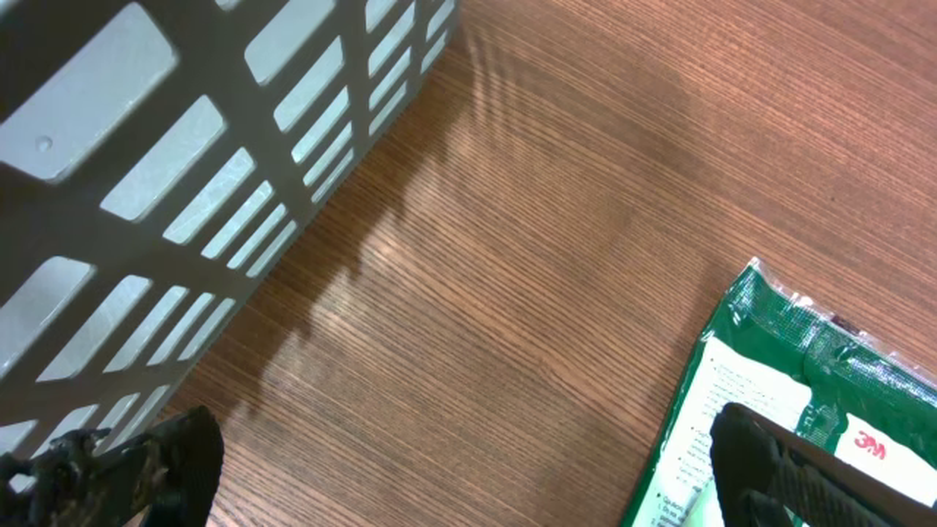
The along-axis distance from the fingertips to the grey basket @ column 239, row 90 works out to 3.5 cm.
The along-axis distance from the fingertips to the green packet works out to 11.6 cm.
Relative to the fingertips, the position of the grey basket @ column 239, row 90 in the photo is higher.
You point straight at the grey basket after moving 4.8 cm left and 6.2 cm up.
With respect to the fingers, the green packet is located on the right.
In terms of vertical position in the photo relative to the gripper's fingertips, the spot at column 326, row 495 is further down.
